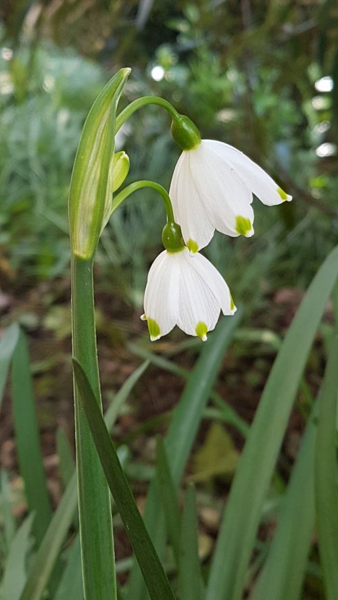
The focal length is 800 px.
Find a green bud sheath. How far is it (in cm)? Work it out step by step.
Position in the image: (94, 170)
Edges: (80, 257), (120, 69)
Apparent span = √((120 - 80)² + (257 - 69)²) = 192 px
Real span ≈ 3.4 cm
Distance = focal length × real span / apparent span = 800 × 3.4 / 192 = 14.2 cm
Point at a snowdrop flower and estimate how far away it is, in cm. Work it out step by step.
Position in the image: (218, 192)
Edges: (174, 209), (266, 173)
Apparent span = √((266 - 174)² + (209 - 173)²) = 99 px
Real span ≈ 1.8 cm
Distance = focal length × real span / apparent span = 800 × 1.8 / 99 = 14.5 cm
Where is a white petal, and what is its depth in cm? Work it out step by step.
Position in the image: (189, 205)
Edges: (180, 155), (200, 248)
Apparent span = √((200 - 180)² + (248 - 155)²) = 95 px
Real span ≈ 1.8 cm
Distance = focal length × real span / apparent span = 800 × 1.8 / 95 = 15.2 cm
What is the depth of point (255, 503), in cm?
19.8
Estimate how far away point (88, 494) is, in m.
0.146
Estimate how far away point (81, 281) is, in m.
0.143
